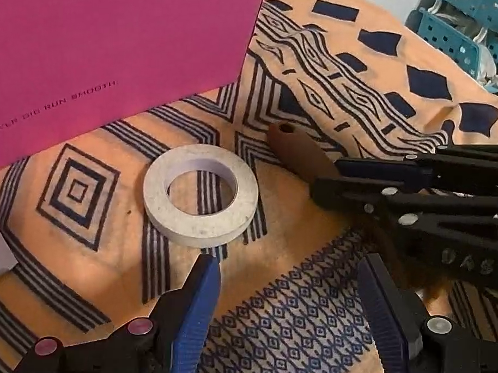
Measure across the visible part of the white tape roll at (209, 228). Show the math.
True size ≈ 5.8 cm
Edges: (143, 196), (257, 196)
Size in the image = 257 − 143 = 114 px
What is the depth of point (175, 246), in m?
0.151
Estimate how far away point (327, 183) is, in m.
0.173
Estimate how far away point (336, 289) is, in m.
0.158
